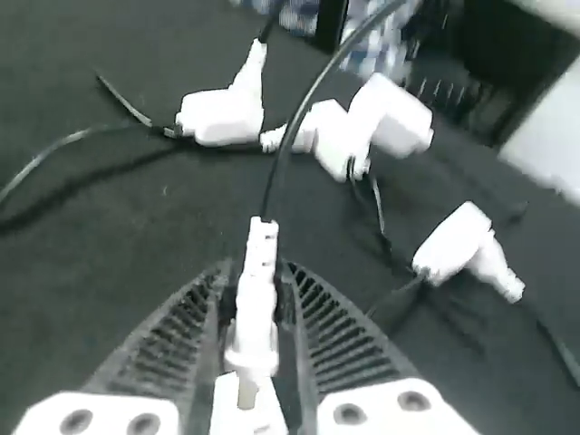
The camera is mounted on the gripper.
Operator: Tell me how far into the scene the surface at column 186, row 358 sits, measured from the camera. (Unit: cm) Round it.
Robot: 9cm
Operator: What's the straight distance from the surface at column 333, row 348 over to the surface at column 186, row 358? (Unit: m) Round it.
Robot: 0.03m
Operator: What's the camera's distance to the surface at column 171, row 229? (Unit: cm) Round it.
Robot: 22cm
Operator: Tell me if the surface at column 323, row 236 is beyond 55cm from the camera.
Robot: nope
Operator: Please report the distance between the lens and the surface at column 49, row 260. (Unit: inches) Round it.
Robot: 7in
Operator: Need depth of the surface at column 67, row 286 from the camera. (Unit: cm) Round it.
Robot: 18cm
